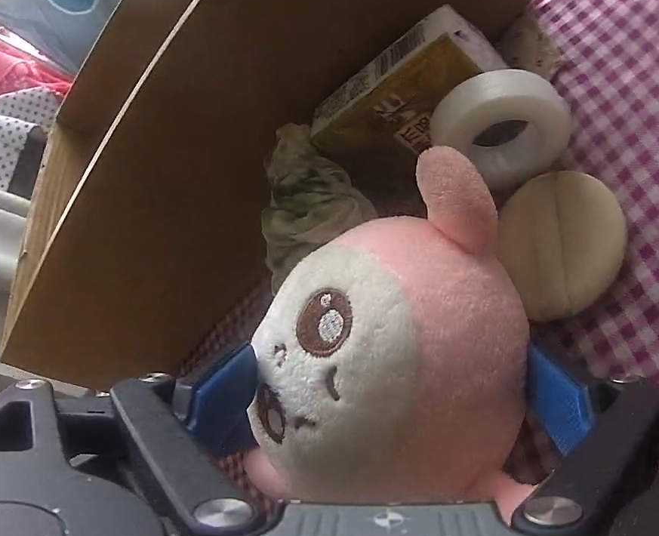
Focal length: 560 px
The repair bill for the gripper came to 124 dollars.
Query: Is the distance from the camera to point (10, 135) smaller than the distance from the camera to point (93, 368)? Write 1 for yes and 0 for no.
Result: 0
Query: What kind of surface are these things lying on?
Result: They're lying on a purple and white checked cloth.
Query: Camera distance of the cardboard box at (256, 92)? (Unit: mm)
Result: 225 mm
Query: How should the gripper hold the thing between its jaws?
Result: It should squeeze gently around the round head, since it's soft and squashes easily.
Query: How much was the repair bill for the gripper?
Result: 124 dollars
Query: Is the separation between point (12, 239) and the camera under 2400 mm? Write 1 for yes and 0 for no.
Result: 1
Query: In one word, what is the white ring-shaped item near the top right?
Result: Tape
